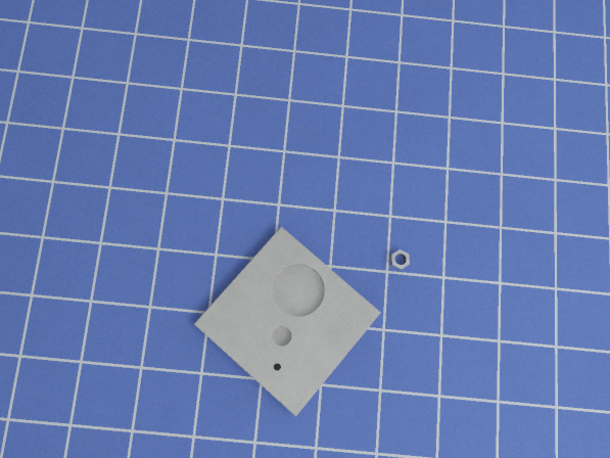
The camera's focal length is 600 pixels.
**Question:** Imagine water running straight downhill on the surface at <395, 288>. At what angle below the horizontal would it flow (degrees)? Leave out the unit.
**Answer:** 0

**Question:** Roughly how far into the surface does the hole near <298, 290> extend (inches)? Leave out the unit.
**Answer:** 0.2

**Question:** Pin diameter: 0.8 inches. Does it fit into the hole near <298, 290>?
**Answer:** Yes.

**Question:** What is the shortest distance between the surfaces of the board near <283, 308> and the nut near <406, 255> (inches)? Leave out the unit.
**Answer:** 1.3

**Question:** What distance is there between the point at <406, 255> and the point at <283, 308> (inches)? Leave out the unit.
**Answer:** 3.8

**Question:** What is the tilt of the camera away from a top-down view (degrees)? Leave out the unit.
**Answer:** 12

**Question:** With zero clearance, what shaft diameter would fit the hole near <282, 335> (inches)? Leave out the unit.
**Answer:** 0.5

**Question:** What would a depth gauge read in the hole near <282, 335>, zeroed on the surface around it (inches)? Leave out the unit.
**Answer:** 0.2

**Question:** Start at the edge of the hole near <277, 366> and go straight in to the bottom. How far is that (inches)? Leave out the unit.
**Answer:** 0.4

